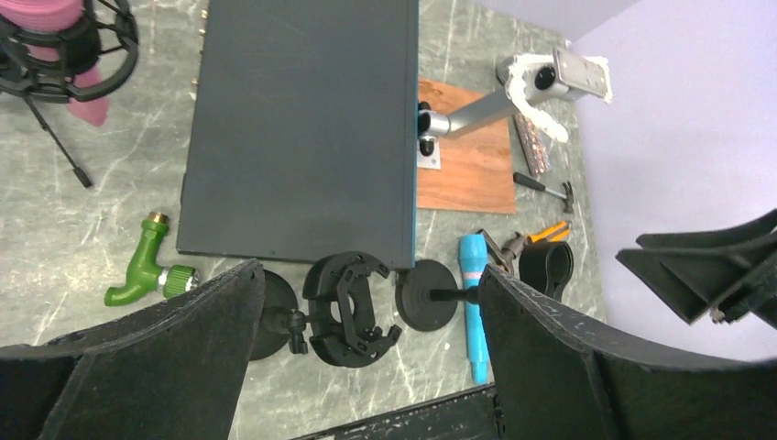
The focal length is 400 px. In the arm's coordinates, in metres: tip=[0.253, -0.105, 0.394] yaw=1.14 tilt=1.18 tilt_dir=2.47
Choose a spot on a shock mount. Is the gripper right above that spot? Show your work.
Shock mount: pixel (126, 47)
Where the gripper would land: (220, 298)
Gap right in the image ≈ -0.105 m
Gap up in the image ≈ 0.148 m
Image right, in the arm's axes = (cos(yaw), sin(yaw)) = (cos(1.14), sin(1.14)) = (0.418, 0.909)
Image up, in the arm's axes = (-sin(yaw), cos(yaw)) = (-0.909, 0.418)
Move = gap right × image right + gap up × image up = -0.105 × (0.418, 0.909) + 0.148 × (-0.909, 0.418) = (-0.178, -0.034) m
Goal = tip + move = (0.253, -0.105) + (-0.178, -0.034) = (0.075, -0.139) m
Distance to move = √((-0.178)² + (-0.034)²) = 0.181 m
Lined up (within 0.02 m)? 0.181 ≥ 0.02, so no
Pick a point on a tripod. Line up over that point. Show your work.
Tripod: pixel (57, 142)
Where the gripper would land: (220, 298)
Gap right in the image ≈ -0.177 m
Gap up in the image ≈ 0.153 m
Image right, in the arm's axes = (cos(yaw), sin(yaw)) = (cos(1.14), sin(1.14)) = (0.418, 0.909)
Image up, in the arm's axes = (-sin(yaw), cos(yaw)) = (-0.909, 0.418)
Move = gap right × image right + gap up × image up = -0.177 × (0.418, 0.909) + 0.153 × (-0.909, 0.418) = (-0.213, -0.097) m
Goal = tip + move = (0.253, -0.105) + (-0.213, -0.097) = (0.040, -0.202) m
Distance to move = √((-0.213)² + (-0.097)²) = 0.234 m
Lined up already (within 0.02 m)? 0.234 ≥ 0.02, so no
